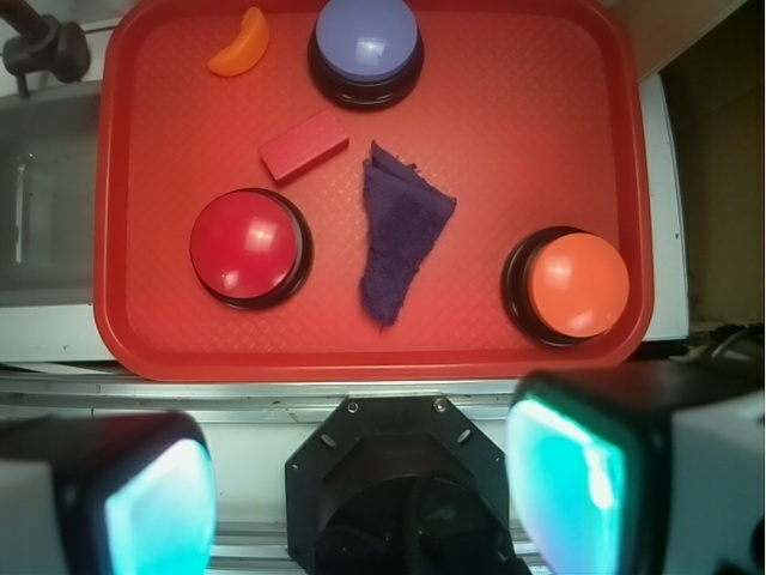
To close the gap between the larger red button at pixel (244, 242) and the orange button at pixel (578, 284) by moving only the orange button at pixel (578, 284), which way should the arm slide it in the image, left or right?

left

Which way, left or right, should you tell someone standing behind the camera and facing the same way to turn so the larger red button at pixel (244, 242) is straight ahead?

left

